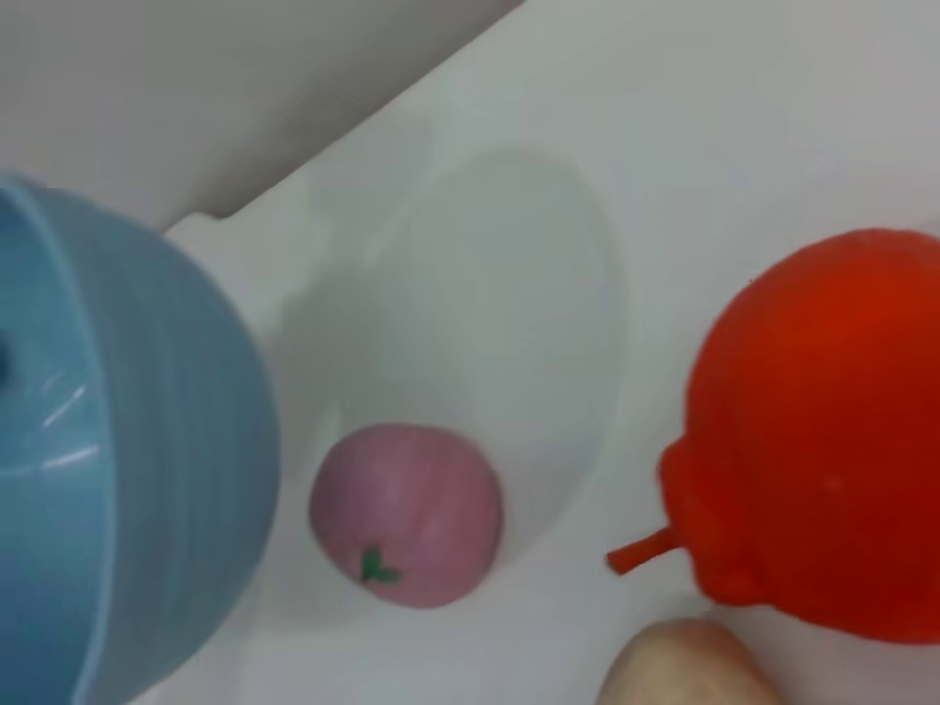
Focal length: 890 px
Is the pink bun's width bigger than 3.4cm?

Yes

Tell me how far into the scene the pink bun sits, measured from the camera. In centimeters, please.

Depth: 27.9cm.

